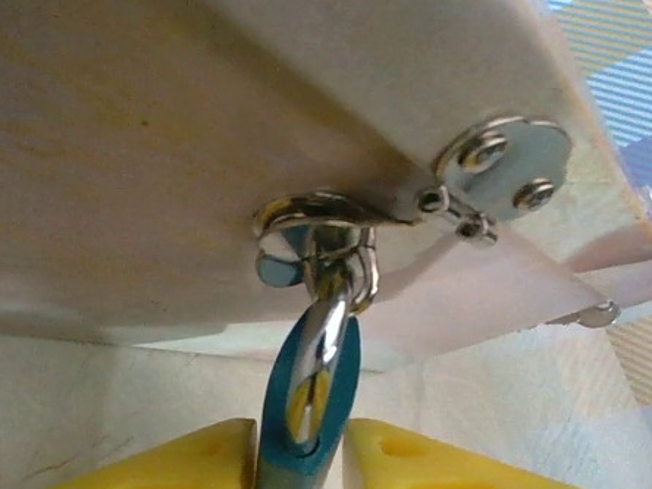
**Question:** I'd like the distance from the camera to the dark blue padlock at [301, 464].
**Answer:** roughly 7.4 cm

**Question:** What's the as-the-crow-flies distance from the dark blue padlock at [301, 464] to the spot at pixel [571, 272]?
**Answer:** roughly 7.0 cm

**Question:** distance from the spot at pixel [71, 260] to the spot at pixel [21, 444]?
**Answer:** roughly 3.5 cm

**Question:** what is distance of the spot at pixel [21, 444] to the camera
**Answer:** roughly 8.4 cm

